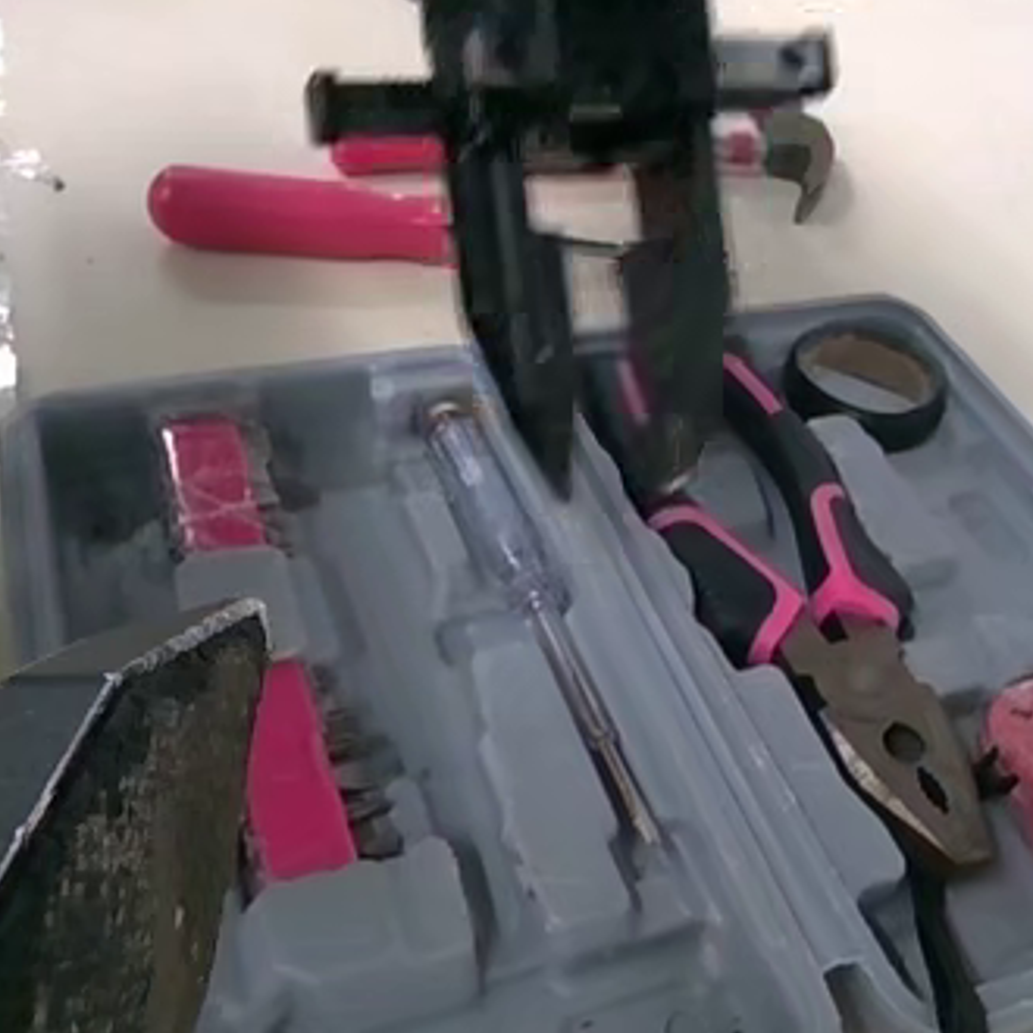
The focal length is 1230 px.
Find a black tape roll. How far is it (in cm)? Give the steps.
Pixel: (862, 374)
Endpoints: (790, 348), (943, 413)
Span in the image = sqrt((943 - 790)^2 + (413 - 348)^2) = 166 px
True span ≈ 4.4 cm
Depth = focal length * true span / span in the image = 1230 * 4.4 / 166 = 32.6 cm
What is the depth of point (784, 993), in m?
0.203
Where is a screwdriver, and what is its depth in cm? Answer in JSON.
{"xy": [524, 583], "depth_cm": 26.6}
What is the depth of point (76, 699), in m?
0.069
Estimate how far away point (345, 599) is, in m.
0.254
